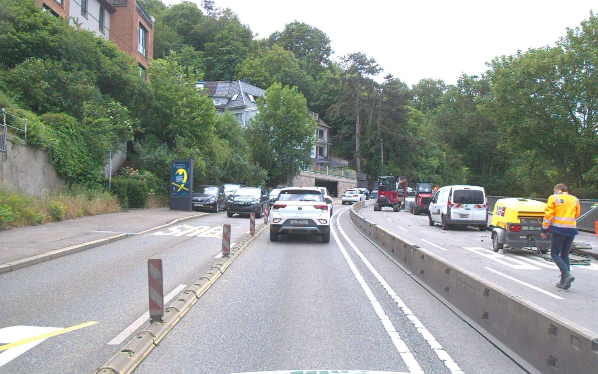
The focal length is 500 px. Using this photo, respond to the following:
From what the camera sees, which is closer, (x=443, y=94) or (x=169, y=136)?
(x=169, y=136)

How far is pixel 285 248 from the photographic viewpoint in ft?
43.5

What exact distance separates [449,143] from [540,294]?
55065 mm

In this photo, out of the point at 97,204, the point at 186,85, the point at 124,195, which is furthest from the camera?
the point at 186,85

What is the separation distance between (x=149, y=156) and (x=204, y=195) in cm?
374

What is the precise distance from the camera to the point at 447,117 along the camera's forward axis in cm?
5516

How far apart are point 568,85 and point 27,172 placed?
2581 centimetres

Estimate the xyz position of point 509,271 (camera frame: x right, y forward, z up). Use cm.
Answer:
(405, 993, -166)

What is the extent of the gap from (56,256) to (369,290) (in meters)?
6.38

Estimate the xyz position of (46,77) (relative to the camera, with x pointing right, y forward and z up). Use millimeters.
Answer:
(-11925, 23337, 4701)

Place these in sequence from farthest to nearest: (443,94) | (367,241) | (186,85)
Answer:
(443,94) > (186,85) > (367,241)

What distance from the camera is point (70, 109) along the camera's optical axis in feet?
79.9

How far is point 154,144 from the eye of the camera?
3177 cm

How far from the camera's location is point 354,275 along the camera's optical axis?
911 cm

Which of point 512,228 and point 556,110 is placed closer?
point 512,228

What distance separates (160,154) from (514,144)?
19.8m

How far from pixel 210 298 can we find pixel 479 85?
51290 millimetres

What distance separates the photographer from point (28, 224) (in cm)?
1501

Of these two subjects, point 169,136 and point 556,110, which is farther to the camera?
point 169,136

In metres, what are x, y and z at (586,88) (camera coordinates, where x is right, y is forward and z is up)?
(12.55, 22.35, 4.04)

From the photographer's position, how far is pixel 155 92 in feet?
105

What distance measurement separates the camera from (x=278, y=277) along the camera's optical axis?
868 cm

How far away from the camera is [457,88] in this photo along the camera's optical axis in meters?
58.0
